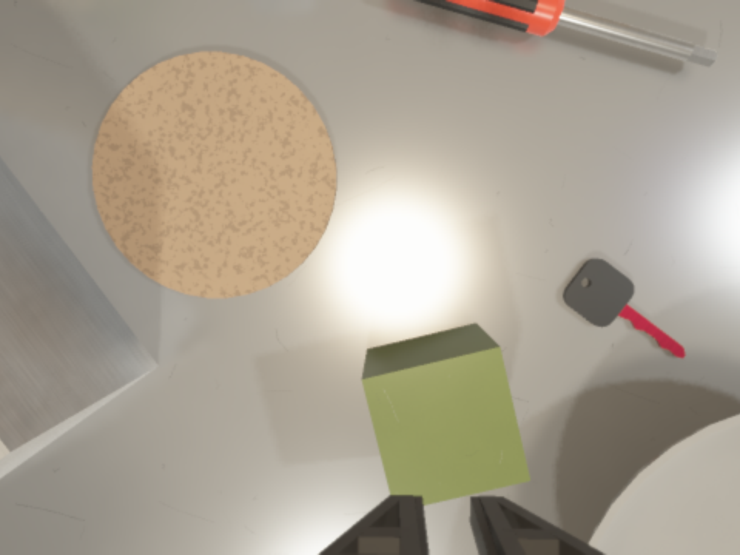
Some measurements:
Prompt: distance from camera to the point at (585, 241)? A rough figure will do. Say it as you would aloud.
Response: twenty-two centimetres

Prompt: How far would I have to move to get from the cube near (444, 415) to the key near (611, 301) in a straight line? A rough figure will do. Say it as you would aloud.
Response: nine centimetres

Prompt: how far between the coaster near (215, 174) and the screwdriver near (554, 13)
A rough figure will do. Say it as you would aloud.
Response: fourteen centimetres

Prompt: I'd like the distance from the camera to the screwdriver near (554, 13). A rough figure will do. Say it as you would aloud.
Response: nineteen centimetres

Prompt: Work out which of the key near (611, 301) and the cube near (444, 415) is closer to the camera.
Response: the cube

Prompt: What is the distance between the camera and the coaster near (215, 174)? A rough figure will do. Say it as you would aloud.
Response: twenty-one centimetres

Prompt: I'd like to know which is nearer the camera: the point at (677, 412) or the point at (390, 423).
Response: the point at (390, 423)

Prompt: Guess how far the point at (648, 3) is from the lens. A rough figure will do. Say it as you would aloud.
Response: twenty-one centimetres

